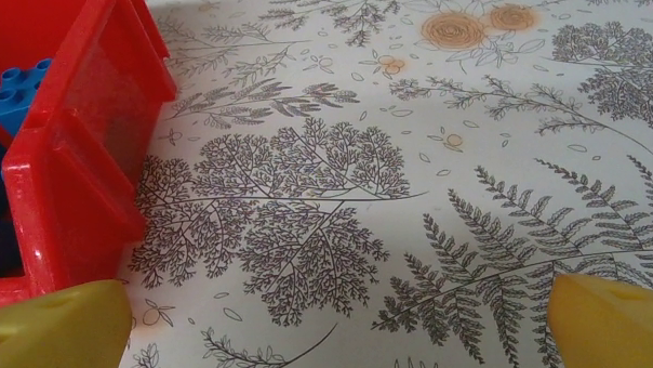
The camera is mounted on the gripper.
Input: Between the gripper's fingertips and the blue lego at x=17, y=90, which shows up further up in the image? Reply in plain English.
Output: The blue lego at x=17, y=90 is further up in the image.
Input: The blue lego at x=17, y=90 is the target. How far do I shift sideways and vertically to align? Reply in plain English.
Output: To line the gripper up with the blue lego at x=17, y=90, it should move 15.0 cm left and 0.8 cm up.
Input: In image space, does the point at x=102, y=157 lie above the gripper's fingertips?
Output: Yes.
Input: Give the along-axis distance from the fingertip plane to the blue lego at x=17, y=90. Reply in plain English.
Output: Only counting the approach direction, the blue lego at x=17, y=90 is forward of the fingertip plane by 12.1 cm.
